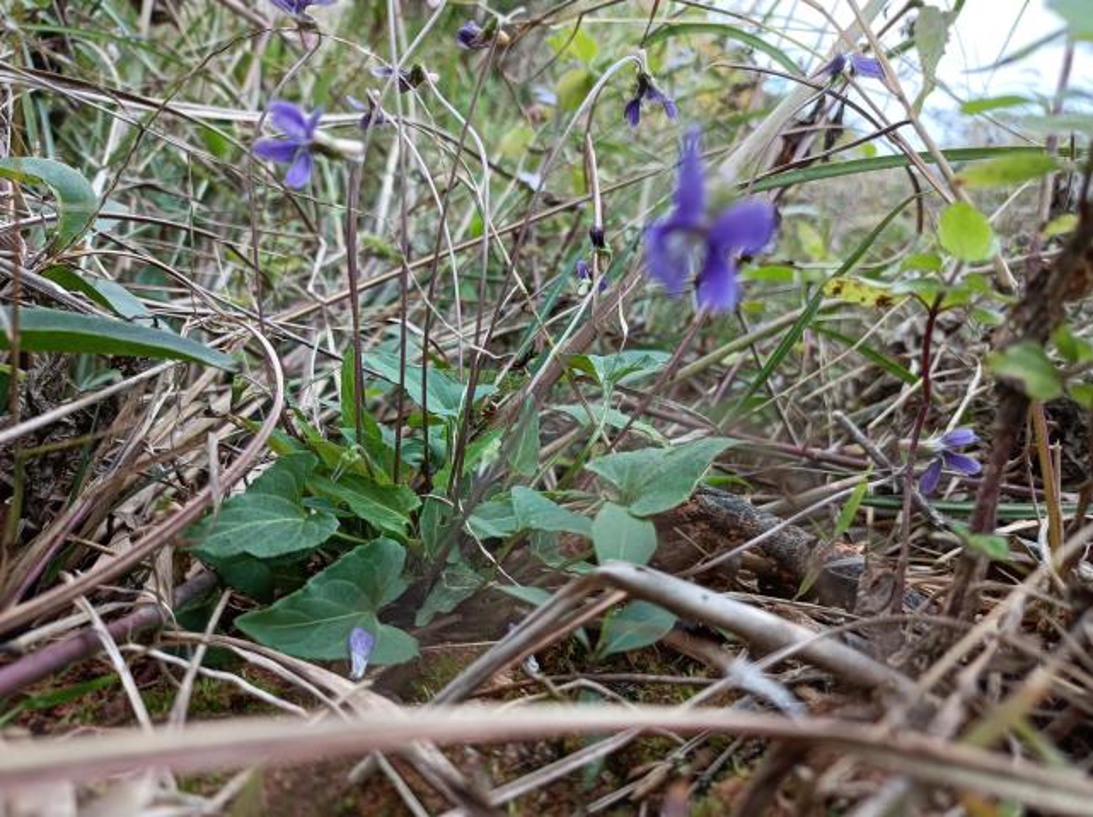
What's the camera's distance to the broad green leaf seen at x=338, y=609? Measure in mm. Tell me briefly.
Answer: Close to 231 millimetres.
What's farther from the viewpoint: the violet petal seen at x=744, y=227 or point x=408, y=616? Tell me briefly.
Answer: Point x=408, y=616 is farther.
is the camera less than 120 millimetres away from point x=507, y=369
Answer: Nope.
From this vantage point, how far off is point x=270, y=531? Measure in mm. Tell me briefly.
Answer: 238 millimetres.
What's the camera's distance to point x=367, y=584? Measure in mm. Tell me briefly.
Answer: Estimated at 237 millimetres.
